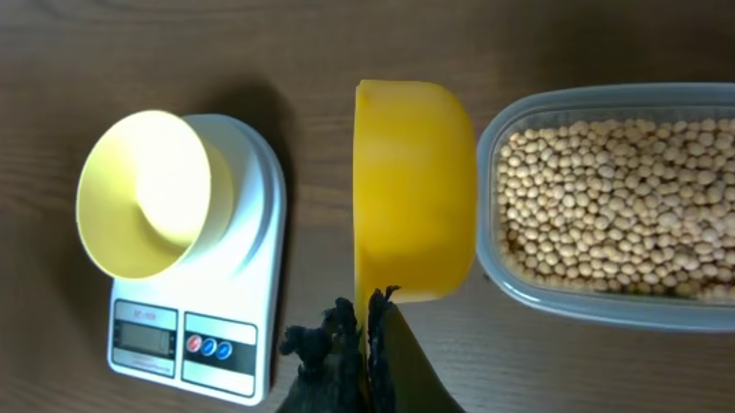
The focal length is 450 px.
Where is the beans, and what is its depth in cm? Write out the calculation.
Pixel: (629, 205)
Opposite edges: (642, 121), (642, 294)
Apparent size = 294 - 121 = 173 px
Physical size ≈ 9.3 cm
Distance = focal length · physical size / apparent size = 450 · 9.3 / 173 = 24.2 cm
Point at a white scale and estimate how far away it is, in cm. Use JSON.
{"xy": [190, 340], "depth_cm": 35.1}
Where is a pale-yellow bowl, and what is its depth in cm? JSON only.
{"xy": [140, 198], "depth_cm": 35.8}
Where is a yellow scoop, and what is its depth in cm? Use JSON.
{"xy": [412, 191], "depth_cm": 10.5}
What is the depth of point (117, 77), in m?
0.450
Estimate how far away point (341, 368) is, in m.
0.071
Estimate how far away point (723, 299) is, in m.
0.216
